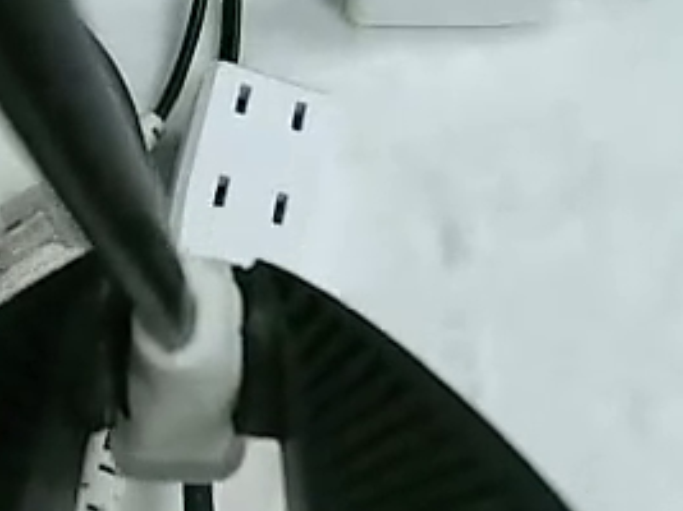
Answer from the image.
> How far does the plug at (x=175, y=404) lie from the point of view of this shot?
I'd say 12.4 centimeters.
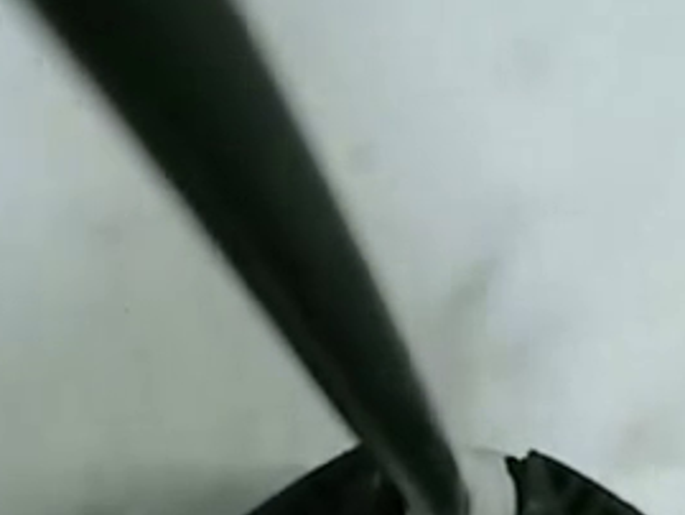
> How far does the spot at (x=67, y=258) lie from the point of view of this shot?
I'd say 17.9 centimeters.
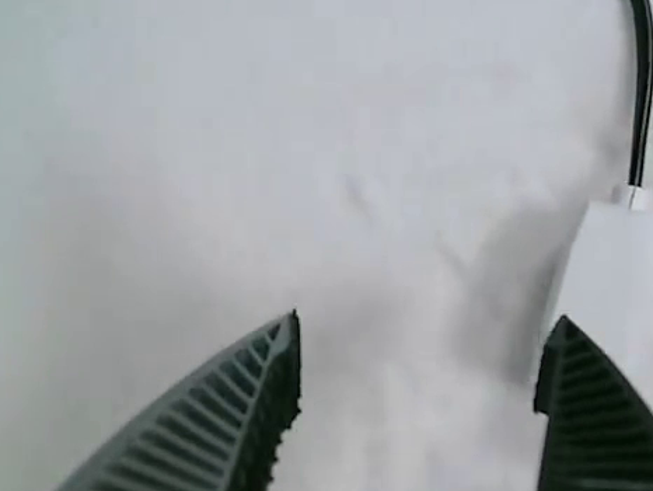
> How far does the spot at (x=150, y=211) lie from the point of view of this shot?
I'd say 19.7 centimeters.
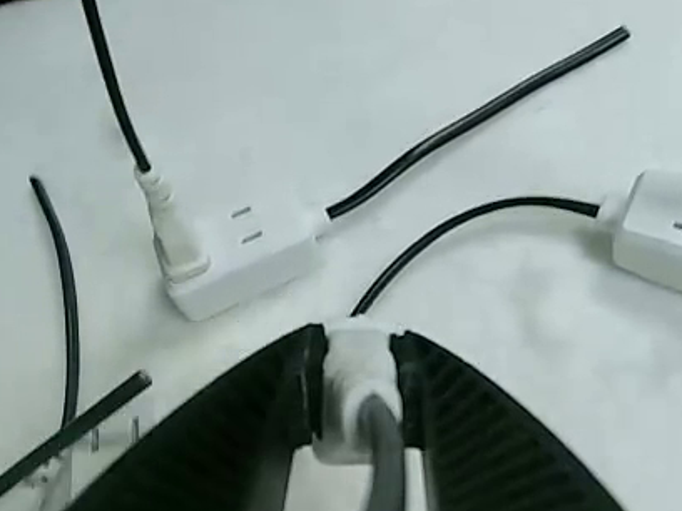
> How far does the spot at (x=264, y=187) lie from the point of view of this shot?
I'd say 27.3 centimeters.
